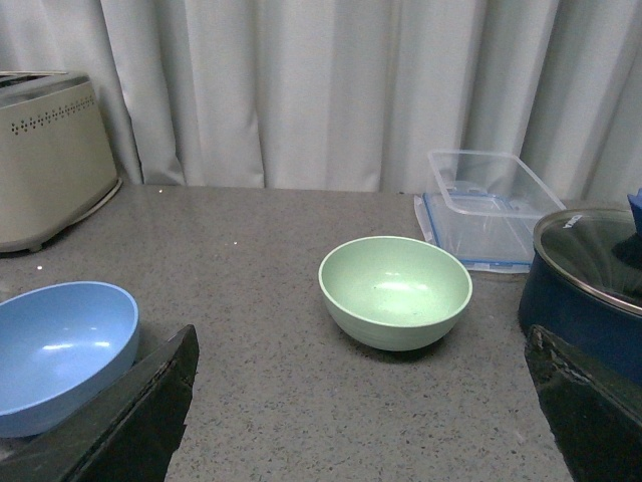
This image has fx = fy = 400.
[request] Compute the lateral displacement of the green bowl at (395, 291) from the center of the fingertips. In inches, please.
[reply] 2.7 inches to the right, approximately.
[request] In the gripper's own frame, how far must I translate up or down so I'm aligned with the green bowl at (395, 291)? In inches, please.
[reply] Shift 7.0 inches down.
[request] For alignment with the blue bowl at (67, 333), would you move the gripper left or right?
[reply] Easy: left.
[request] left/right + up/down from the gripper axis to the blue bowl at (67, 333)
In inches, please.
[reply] Move the gripper 9.3 inches to the left and 7.0 inches down.
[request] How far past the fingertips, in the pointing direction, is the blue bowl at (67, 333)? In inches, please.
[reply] Estimated 7.6 inches.
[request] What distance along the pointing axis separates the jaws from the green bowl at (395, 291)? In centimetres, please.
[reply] 25.9 centimetres more.
